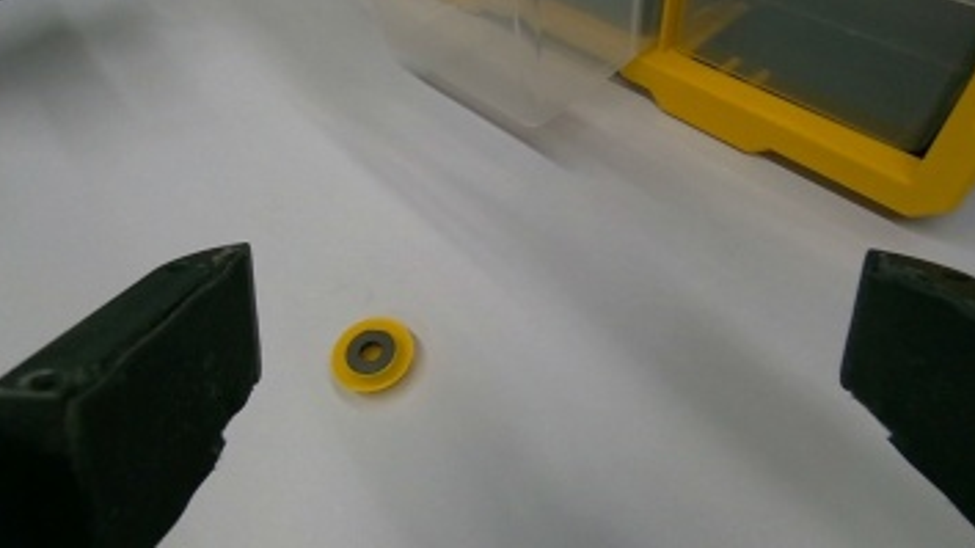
Would the small yellow wheel make it through a 0.051 m-wide passage? Yes or no?
Yes

Distance of the small yellow wheel from the lens? Answer in m. Just the number.
0.220

